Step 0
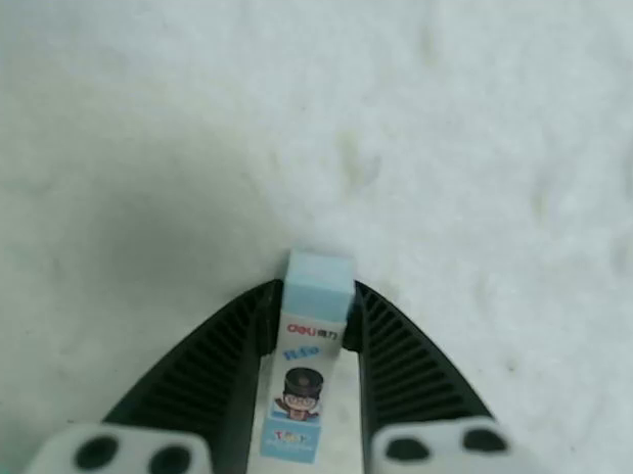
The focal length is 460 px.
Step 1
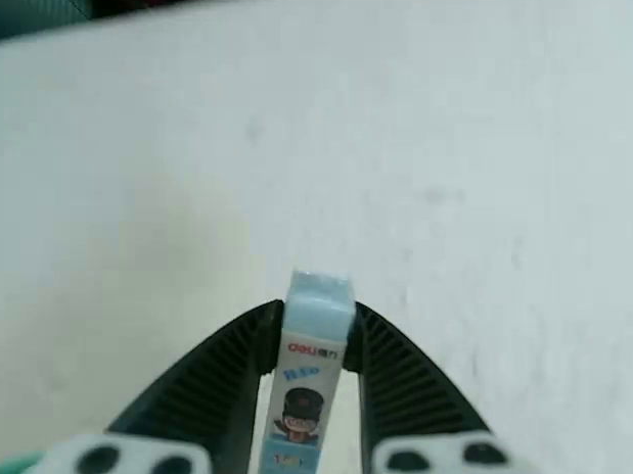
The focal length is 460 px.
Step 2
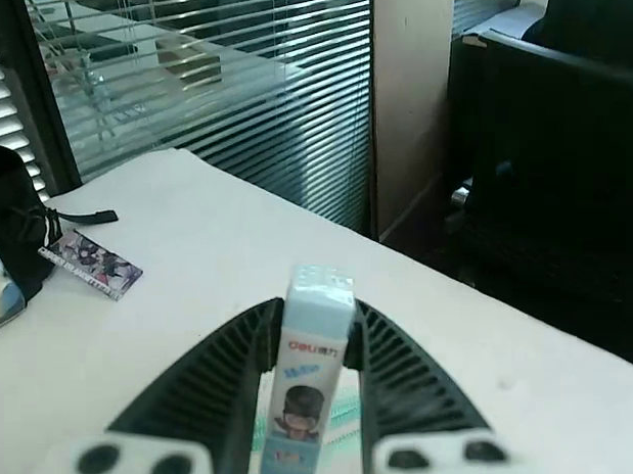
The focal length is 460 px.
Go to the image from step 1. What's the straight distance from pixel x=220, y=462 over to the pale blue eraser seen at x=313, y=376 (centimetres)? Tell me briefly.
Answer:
Looks like 5 cm.
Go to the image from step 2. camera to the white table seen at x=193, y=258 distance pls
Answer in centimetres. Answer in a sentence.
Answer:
That's 56 cm.
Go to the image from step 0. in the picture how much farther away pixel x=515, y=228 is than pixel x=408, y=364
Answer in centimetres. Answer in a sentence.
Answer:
Depth difference is 4 cm.
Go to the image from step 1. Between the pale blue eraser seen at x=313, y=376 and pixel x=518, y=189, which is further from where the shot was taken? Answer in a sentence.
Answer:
My answer is pixel x=518, y=189.
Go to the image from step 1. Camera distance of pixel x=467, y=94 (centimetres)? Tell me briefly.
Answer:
Roughly 29 cm.
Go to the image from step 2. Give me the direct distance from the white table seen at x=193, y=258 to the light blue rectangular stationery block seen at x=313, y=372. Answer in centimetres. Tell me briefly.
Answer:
About 45 cm, straight-line.
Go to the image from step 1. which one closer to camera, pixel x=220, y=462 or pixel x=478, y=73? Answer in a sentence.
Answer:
Pixel x=220, y=462 is in front.
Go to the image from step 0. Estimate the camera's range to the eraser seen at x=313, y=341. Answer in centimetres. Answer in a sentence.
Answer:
That's 13 cm.
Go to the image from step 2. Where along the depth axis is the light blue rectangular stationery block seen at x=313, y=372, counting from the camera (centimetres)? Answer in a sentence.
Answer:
The depth is 13 cm.
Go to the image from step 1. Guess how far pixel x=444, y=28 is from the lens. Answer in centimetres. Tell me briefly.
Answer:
30 cm.
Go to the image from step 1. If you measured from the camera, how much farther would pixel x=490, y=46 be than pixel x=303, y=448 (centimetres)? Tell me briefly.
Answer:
Roughly 15 cm farther from the camera.
